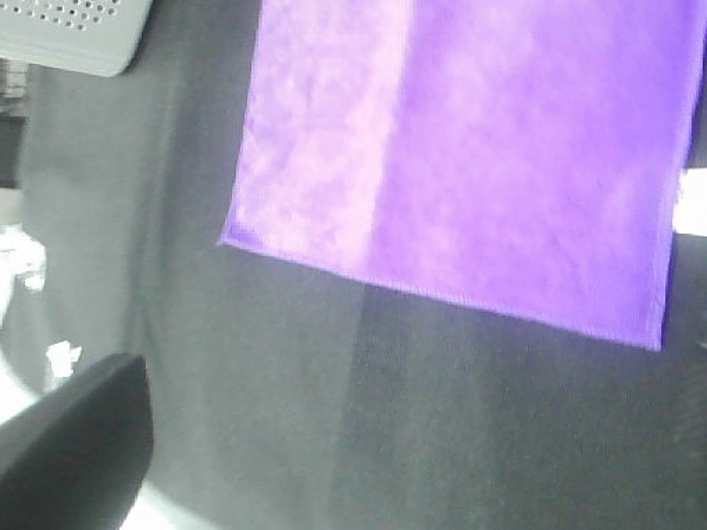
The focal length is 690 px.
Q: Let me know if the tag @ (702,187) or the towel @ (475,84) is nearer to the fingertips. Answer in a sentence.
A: The tag sits closer.
